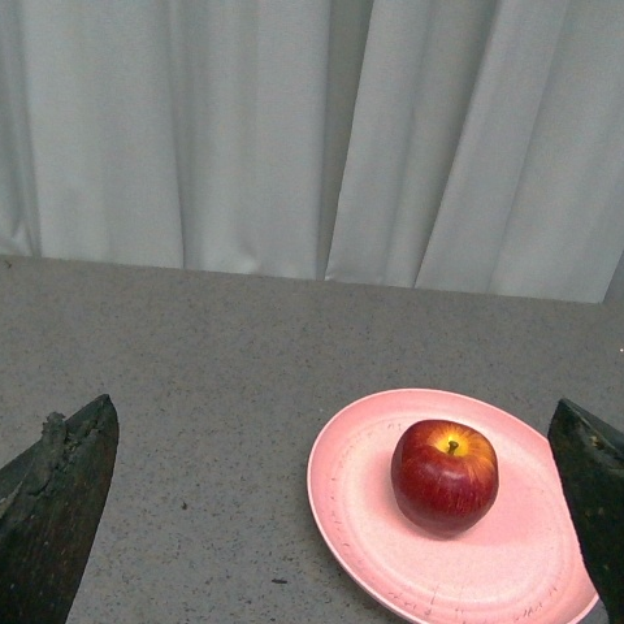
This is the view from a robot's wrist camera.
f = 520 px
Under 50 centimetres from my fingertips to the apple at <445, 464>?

Yes.

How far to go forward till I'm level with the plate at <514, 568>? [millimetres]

Roughly 153 millimetres.

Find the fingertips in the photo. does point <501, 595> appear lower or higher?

Lower.

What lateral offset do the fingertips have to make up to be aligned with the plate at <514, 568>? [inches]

Right: 6.2 inches.

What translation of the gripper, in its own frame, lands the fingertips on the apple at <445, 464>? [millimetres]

Right: 105 millimetres, down: 201 millimetres, forward: 183 millimetres.

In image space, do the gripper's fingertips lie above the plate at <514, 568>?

Yes.

